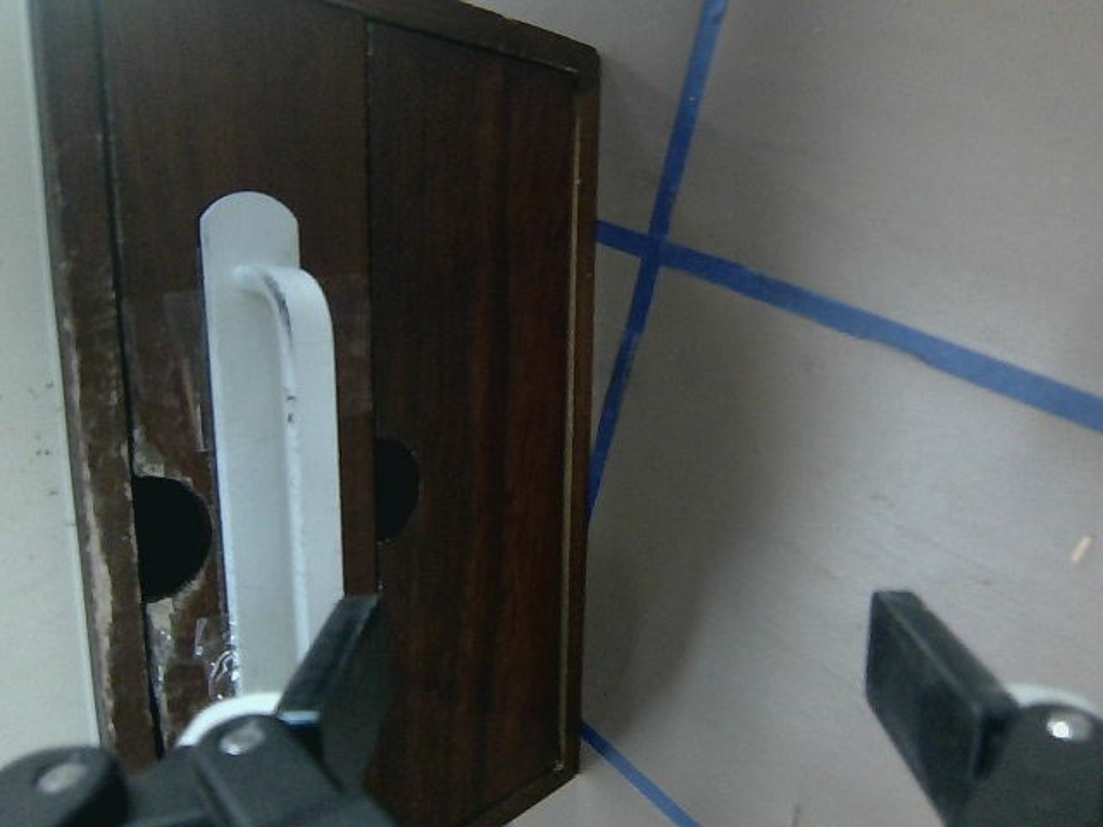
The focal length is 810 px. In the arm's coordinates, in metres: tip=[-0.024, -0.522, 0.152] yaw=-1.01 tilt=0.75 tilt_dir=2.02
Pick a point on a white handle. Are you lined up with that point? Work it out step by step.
White handle: at (269, 331)
Going straight down, the gripper lands at: (922, 478)
Offset right in the picture ≈ -0.128 m
Offset up in the picture ≈ 0.052 m
Picture right, in the arm's axes = (cos(yaw), sin(yaw)) = (cos(-1.01), sin(-1.01)) = (0.532, -0.847)
Picture up, in the arm's axes = (-sin(yaw), cos(yaw)) = (0.847, 0.532)
Move = offset right * picture right + offset up * picture up = -0.128 * (0.532, -0.847) + 0.052 * (0.847, 0.532) = (-0.024, 0.136) m
Goal = tip + move = (-0.024, -0.522) + (-0.024, 0.136) = (-0.048, -0.386) m
Length of the move = sqrt((-0.024)^2 + 0.136^2) = 0.138 m
Lined up (within 0.02 m)? 0.138 >= 0.02, so no
